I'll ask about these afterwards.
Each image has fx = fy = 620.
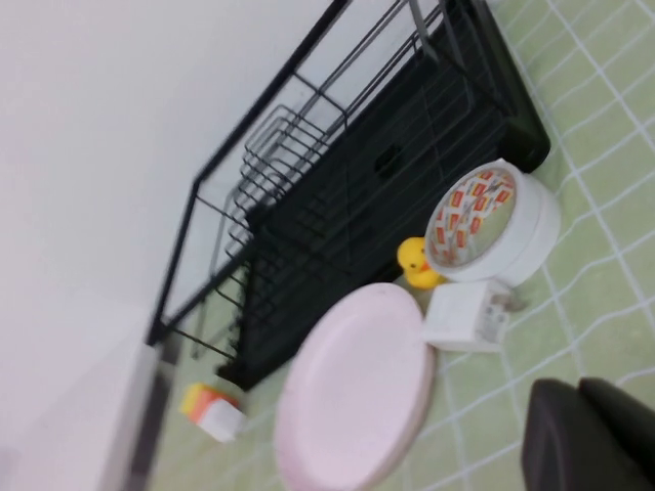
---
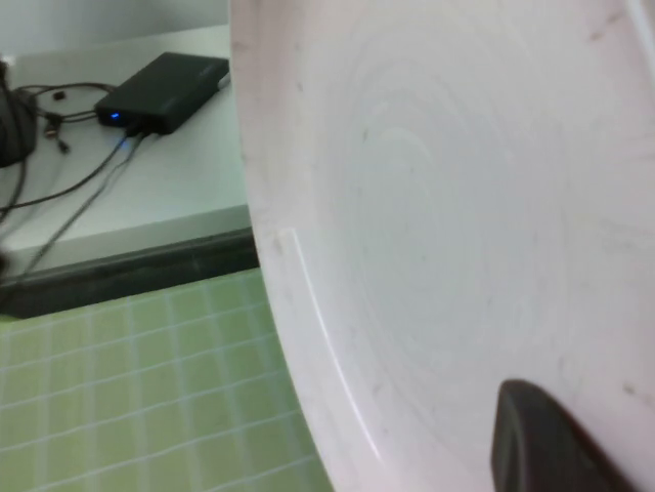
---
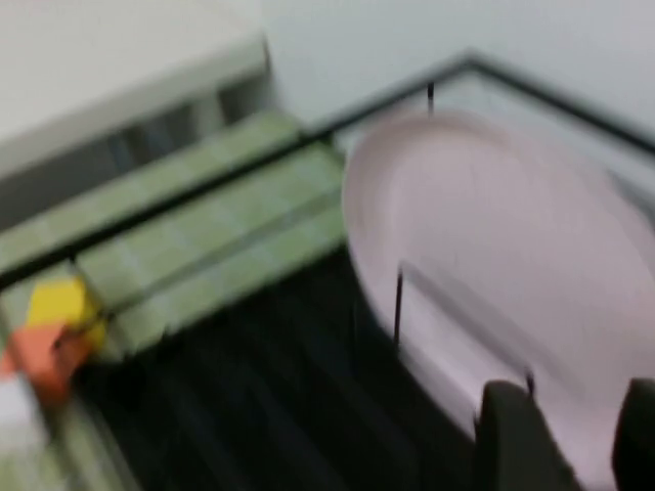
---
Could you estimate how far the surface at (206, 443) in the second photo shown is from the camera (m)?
It's roughly 0.503 m from the lens.

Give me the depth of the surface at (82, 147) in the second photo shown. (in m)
Around 0.849 m.

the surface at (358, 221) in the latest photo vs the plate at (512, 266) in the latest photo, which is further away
The surface at (358, 221) in the latest photo is the more distant one.

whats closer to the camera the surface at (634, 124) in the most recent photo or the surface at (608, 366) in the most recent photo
Closer: the surface at (608, 366) in the most recent photo

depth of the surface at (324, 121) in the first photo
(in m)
Somewhere near 0.778 m.

